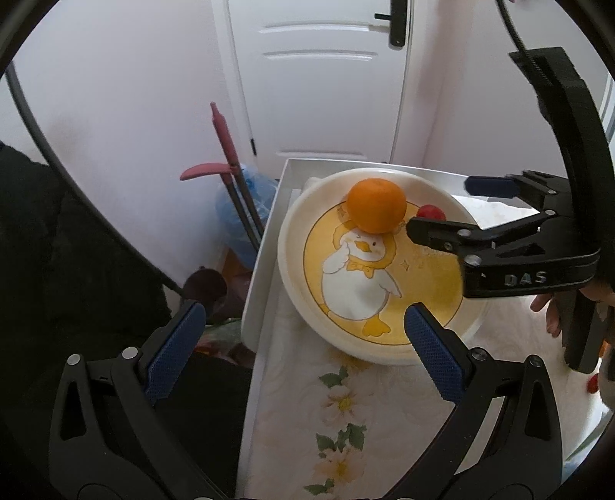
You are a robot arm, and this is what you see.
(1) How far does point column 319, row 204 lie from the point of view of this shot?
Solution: About 23.4 centimetres
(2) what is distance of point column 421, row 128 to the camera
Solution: About 98.4 centimetres
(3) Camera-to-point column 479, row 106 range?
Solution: About 54.6 centimetres
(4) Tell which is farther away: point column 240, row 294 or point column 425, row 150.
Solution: Point column 425, row 150
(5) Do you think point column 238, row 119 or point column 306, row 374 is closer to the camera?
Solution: Point column 306, row 374
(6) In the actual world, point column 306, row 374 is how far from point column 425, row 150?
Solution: About 125.1 centimetres
